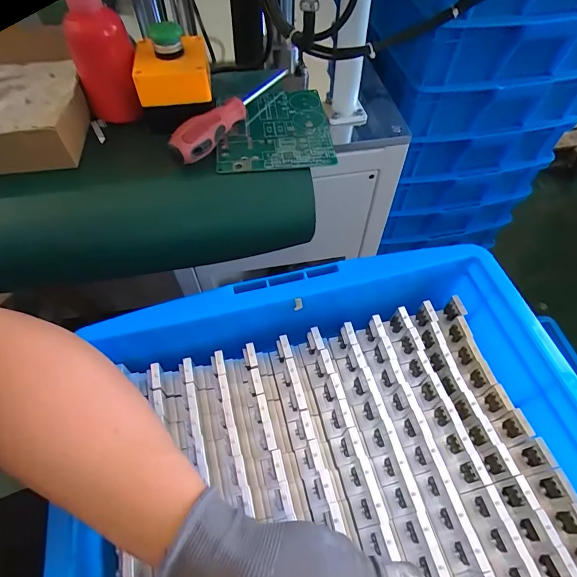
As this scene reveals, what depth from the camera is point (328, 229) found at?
72.6 cm

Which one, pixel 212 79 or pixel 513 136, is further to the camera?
pixel 513 136

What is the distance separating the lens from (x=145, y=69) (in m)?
0.369

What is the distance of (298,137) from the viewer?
0.410 meters

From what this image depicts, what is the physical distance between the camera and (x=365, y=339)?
0.422 m

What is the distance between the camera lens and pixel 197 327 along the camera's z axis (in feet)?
1.212

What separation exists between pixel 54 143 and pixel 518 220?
1.939m

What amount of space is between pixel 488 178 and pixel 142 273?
33.72 inches

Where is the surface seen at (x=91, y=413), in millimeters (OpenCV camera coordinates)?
(-129, 82, 251)

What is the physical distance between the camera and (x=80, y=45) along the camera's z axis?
37.3 cm

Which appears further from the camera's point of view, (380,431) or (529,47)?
(529,47)

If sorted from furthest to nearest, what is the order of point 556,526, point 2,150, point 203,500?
point 2,150 > point 556,526 > point 203,500

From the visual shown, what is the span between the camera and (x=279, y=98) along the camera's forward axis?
1.512 ft

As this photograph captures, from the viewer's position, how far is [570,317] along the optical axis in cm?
144.2

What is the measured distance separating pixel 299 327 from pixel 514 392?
22.1cm

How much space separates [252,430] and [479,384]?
0.746 feet

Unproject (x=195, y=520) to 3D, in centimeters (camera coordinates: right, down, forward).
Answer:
(-5.3, 13.2, 21.9)

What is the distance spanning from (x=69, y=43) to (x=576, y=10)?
2.618ft

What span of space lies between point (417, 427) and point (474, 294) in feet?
0.517

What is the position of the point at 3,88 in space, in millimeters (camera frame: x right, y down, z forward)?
(-344, -241, 464)

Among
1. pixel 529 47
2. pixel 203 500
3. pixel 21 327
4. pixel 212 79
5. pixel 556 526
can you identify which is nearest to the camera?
pixel 203 500

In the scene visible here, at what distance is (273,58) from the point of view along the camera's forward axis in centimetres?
66.4
